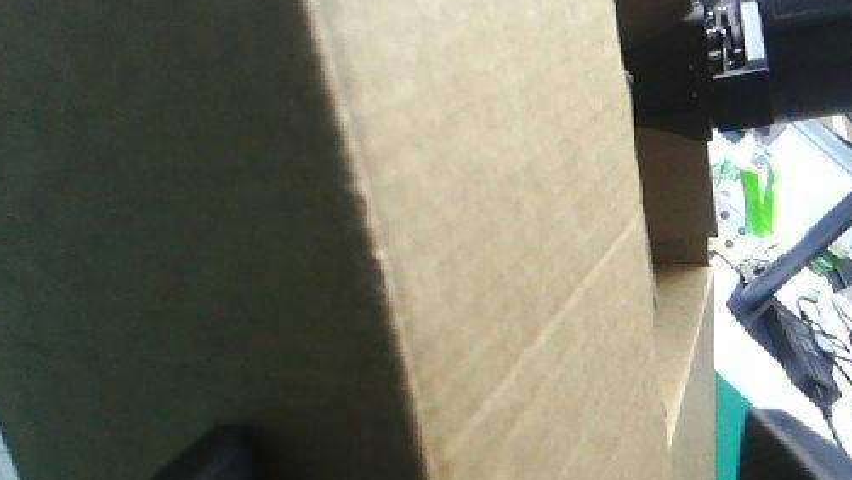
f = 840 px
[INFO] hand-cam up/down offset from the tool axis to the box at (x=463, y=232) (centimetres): 3.3 up
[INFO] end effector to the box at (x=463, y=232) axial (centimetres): 1.2
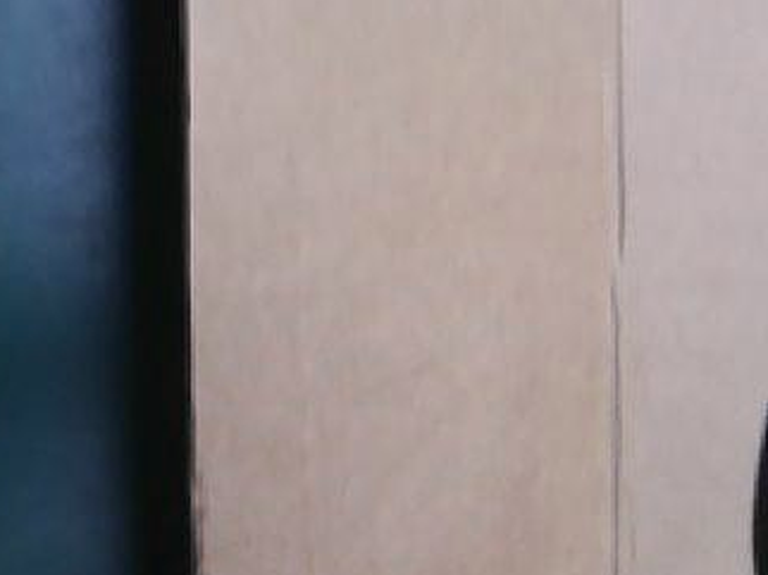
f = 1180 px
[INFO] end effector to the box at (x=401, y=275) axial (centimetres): 10.4
